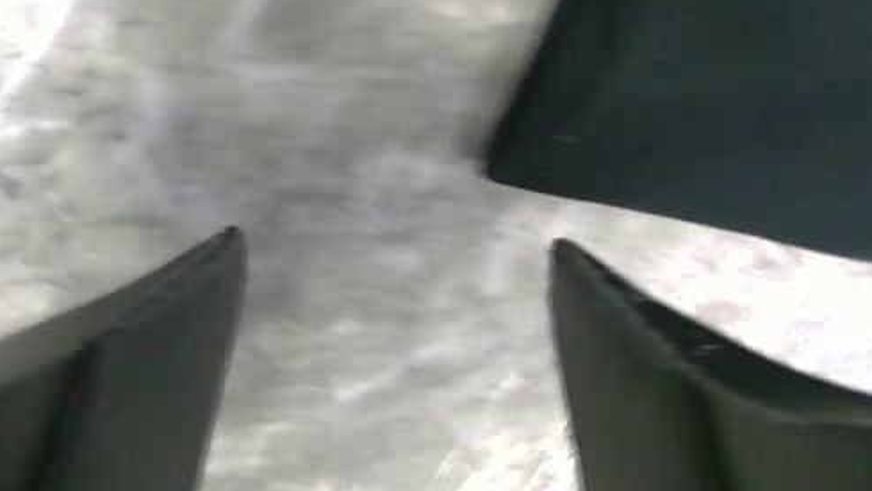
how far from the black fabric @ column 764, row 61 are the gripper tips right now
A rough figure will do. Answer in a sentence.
Measured at the fingertips, my distance to the black fabric @ column 764, row 61 is 11 centimetres.
